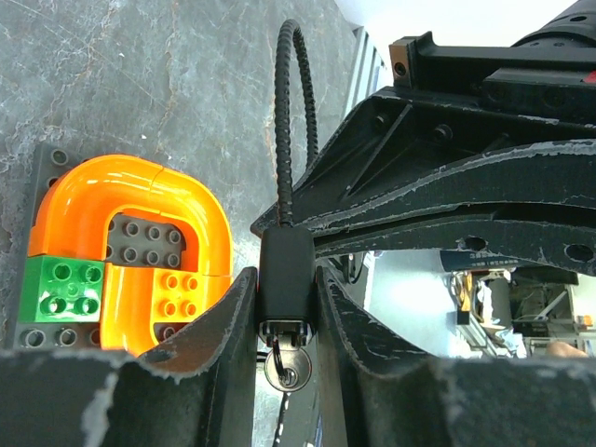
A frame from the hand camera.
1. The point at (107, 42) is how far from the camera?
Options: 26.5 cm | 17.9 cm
26.5 cm
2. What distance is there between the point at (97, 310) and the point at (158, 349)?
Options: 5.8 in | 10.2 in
5.8 in
